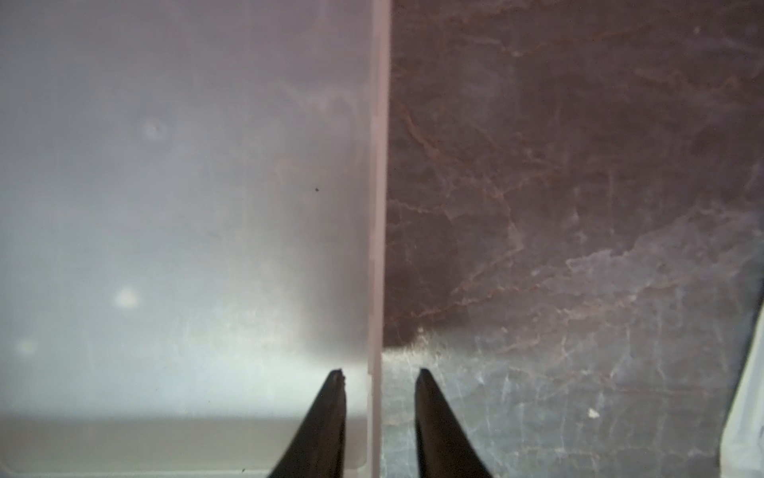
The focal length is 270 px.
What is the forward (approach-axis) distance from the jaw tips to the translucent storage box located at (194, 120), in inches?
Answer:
It's 1.8 inches.
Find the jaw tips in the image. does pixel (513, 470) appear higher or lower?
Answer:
Pixel (513, 470) is lower in the image.
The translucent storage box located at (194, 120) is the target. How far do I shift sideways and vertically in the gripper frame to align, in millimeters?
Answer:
It's 70 millimeters left and 79 millimeters up in the gripper's frame.
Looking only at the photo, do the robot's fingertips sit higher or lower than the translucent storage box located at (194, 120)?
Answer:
The robot's fingertips are lower in the photo.
